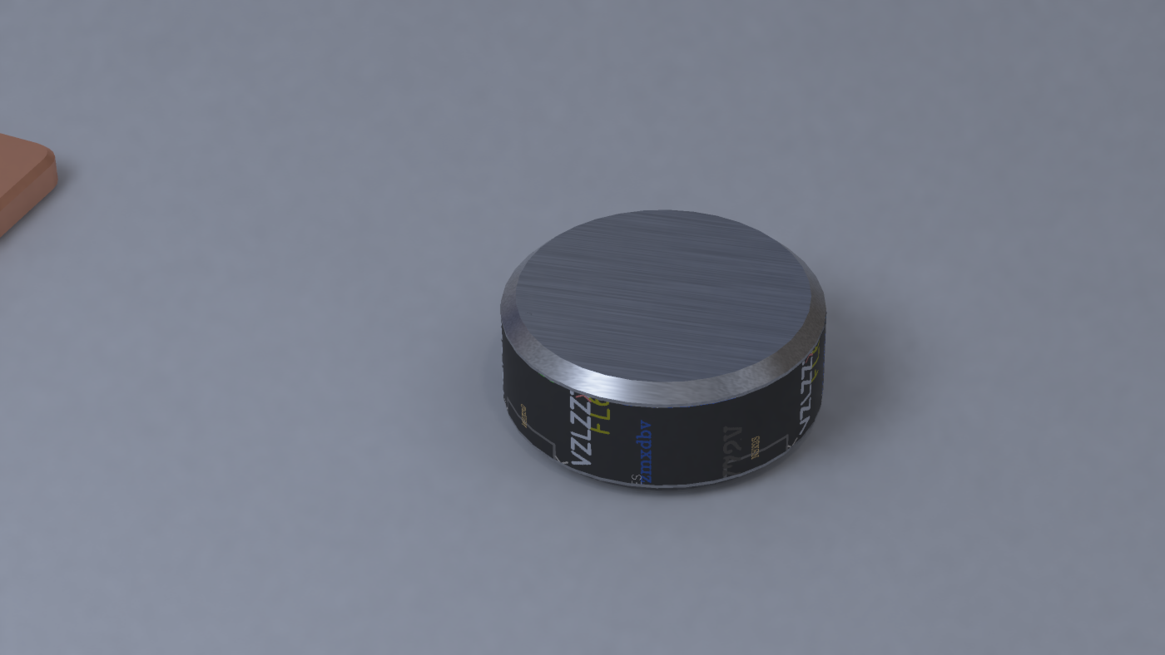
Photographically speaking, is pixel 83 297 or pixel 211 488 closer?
pixel 211 488

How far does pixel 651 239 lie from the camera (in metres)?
0.839

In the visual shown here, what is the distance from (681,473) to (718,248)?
0.069 meters

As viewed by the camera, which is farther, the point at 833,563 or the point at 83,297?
the point at 83,297

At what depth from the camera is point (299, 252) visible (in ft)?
2.945

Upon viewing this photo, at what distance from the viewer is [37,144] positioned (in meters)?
0.923

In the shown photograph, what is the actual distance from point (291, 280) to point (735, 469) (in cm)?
15.4

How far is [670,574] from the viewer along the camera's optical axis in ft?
2.567

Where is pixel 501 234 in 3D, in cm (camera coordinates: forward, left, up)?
(90.3, 2.3, 2.7)

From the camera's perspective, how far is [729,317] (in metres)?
0.810

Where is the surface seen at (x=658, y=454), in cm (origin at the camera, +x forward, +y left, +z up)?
(79.7, -1.9, -3.2)

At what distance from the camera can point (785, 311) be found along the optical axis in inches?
31.98

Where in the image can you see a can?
(663,349)

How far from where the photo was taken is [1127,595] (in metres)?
0.774

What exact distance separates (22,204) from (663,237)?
19.6cm

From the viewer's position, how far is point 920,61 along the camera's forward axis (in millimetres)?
977

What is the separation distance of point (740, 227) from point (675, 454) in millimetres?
77
